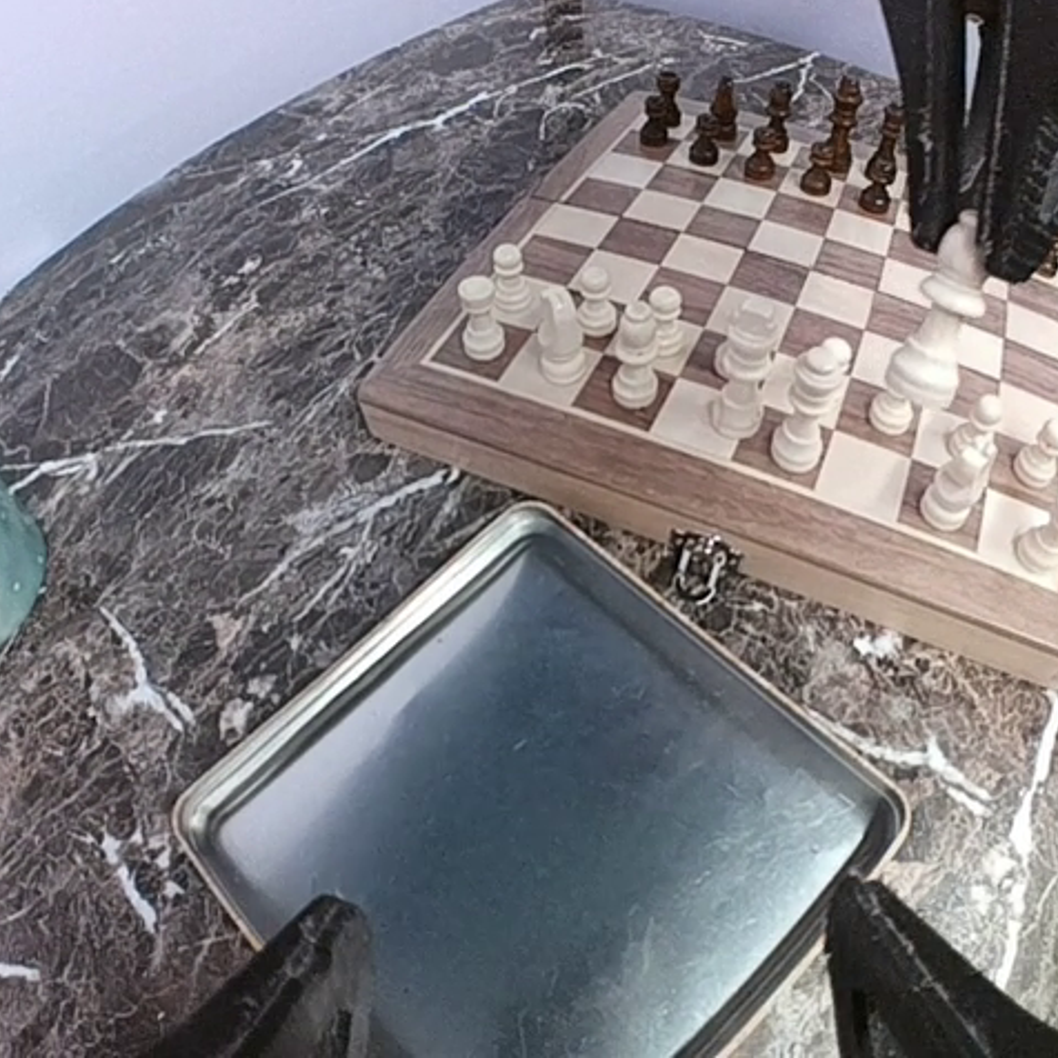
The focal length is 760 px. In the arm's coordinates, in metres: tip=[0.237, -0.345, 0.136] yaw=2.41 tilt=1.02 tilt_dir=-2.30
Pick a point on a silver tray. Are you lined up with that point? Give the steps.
Silver tray: pixel (590, 836)
Going straight down, the gripper lands at: (599, 961)
Error right in the picture ~ -0.004 m
Error up in the picture ~ 0.038 m
Picture right, in the arm's axes = (cos(yaw), sin(yaw)) = (cos(2.41), sin(2.41)) = (-0.744, 0.668)
Picture up, in the arm's axes = (-sin(yaw), cos(yaw)) = (-0.668, -0.744)
Move = error right * picture right + error up * picture up = -0.004 * (-0.744, 0.668) + 0.038 * (-0.668, -0.744) = (-0.022, -0.031) m
Goal = tip + move = (0.237, -0.345) + (-0.022, -0.031) = (0.215, -0.376) m
Distance to move = sqrt((-0.022)**2 + (-0.031)**2) = 0.038 m
Lined up (within 0.02 m)? 0.038 >= 0.02, so no
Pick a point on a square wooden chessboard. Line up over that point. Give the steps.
Square wooden chessboard: pixel (836, 534)
Going straight down, the gripper lands at: (599, 961)
Error right in the picture ~ 0.079 m
Error up in the picture ~ 0.127 m
Picture right, in the arm's axes = (cos(yaw), sin(yaw)) = (cos(2.41), sin(2.41)) = (-0.744, 0.668)
Picture up, in the arm's axes = (-sin(yaw), cos(yaw)) = (-0.668, -0.744)
Move = error right * picture right + error up * picture up = 0.079 * (-0.744, 0.668) + 0.127 * (-0.668, -0.744) = (-0.144, -0.042) m
Goal = tip + move = (0.237, -0.345) + (-0.144, -0.042) = (0.093, -0.387) m
Distance to move = sqrt((-0.144)**2 + (-0.042)**2) = 0.150 m
Lined up already (within 0.02 m)? 0.150 >= 0.02, so no
